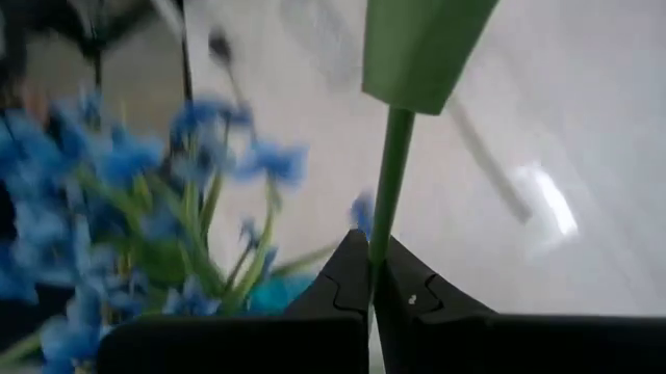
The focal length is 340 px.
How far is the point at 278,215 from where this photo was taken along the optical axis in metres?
0.429

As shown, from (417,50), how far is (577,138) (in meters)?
0.328

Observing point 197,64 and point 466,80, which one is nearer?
point 466,80

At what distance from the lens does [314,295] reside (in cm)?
6.4

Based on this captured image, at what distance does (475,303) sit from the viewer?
63mm

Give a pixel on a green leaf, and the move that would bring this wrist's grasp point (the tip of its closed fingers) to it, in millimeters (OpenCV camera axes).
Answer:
[416,47], offset (4, -44, -50)

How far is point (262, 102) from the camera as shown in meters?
0.498

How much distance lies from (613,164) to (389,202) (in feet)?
1.039

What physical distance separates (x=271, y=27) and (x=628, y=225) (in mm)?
524

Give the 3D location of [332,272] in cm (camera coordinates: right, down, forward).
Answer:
(-0.1, 1.8, 7.4)

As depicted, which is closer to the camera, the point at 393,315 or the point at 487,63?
the point at 393,315

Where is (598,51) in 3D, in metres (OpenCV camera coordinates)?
(0.255, -0.135, 0.324)

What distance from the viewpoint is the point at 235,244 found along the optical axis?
0.444m

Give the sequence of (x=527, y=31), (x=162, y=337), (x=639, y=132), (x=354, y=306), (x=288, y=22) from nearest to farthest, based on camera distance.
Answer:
(x=162, y=337), (x=354, y=306), (x=639, y=132), (x=527, y=31), (x=288, y=22)

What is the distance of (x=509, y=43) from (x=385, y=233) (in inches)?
14.72

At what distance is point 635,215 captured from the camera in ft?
0.908

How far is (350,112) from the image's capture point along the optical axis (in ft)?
1.403

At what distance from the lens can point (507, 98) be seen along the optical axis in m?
0.349
